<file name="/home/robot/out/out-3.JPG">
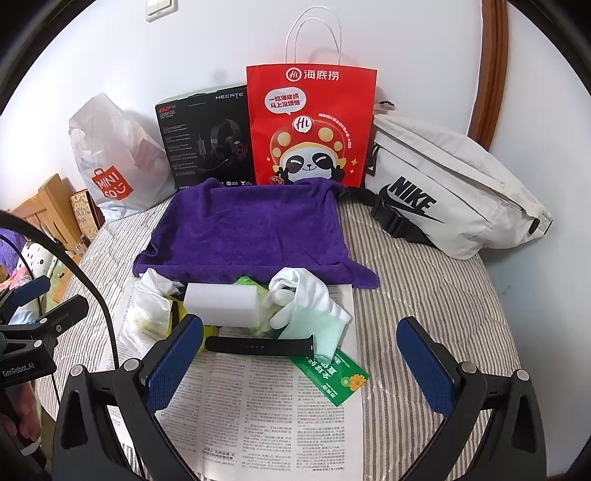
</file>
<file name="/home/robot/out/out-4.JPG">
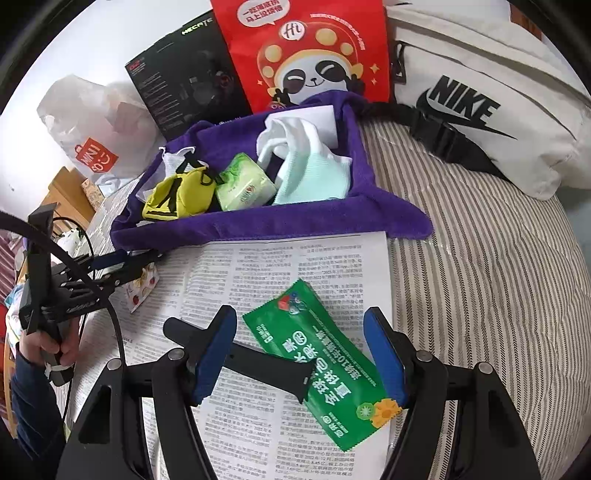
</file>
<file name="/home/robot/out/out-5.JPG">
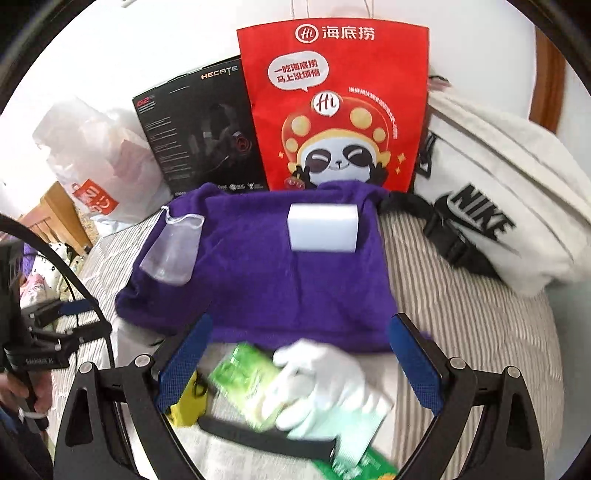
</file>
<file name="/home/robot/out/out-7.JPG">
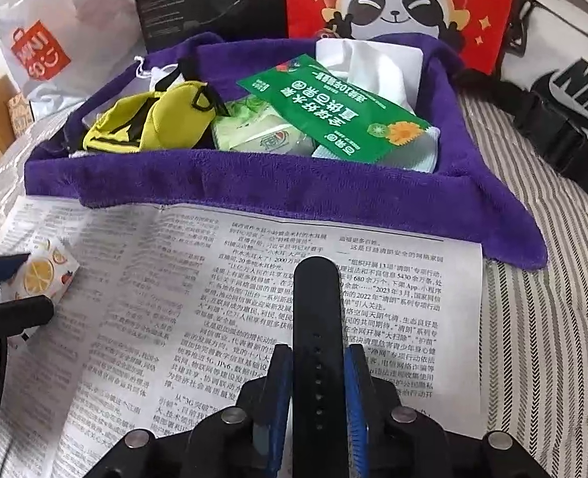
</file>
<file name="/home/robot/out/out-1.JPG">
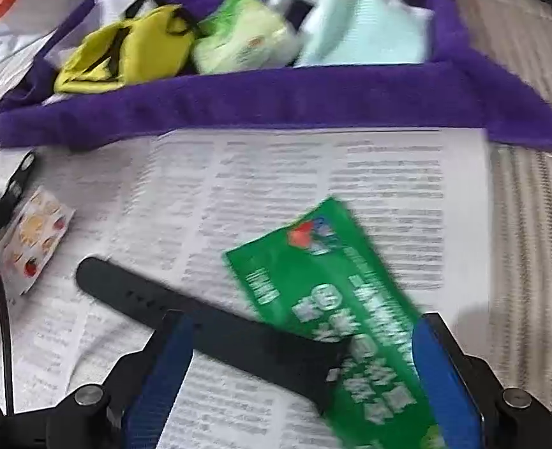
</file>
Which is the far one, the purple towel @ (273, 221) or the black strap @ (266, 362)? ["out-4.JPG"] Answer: The purple towel.
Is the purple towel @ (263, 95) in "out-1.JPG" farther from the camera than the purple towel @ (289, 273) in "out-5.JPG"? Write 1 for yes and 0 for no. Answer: 0
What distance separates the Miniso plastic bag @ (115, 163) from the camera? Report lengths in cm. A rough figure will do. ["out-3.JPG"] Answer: 32 centimeters.
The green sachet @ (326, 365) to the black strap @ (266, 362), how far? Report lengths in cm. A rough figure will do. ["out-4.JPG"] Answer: 4 centimeters.
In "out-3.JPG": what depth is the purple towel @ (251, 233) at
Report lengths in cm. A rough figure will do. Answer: 39 centimeters.
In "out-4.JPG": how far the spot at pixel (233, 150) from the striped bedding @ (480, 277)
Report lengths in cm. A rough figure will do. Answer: 35 centimeters.
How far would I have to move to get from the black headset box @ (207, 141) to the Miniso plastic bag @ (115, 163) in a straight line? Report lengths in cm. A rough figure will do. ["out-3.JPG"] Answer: 21 centimeters.
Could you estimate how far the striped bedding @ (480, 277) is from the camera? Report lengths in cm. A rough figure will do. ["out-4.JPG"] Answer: 14 centimeters.
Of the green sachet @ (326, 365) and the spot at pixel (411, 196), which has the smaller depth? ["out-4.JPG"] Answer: The green sachet @ (326, 365).
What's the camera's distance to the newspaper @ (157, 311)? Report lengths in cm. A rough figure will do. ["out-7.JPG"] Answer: 14 centimeters.
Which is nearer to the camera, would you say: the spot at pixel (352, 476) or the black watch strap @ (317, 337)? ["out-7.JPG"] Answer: The spot at pixel (352, 476).
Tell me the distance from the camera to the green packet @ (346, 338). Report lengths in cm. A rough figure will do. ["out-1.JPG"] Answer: 14 centimeters.
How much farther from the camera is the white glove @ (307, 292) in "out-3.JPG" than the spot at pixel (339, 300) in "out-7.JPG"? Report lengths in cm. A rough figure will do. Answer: 13 centimeters.
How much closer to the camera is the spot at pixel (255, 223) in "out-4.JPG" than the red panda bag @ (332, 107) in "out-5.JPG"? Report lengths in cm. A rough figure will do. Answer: 5 centimeters.
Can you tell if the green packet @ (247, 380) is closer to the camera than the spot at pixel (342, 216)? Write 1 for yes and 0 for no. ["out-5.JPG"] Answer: 1
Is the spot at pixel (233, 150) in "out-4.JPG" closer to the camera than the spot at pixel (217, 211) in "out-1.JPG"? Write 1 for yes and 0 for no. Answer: 0
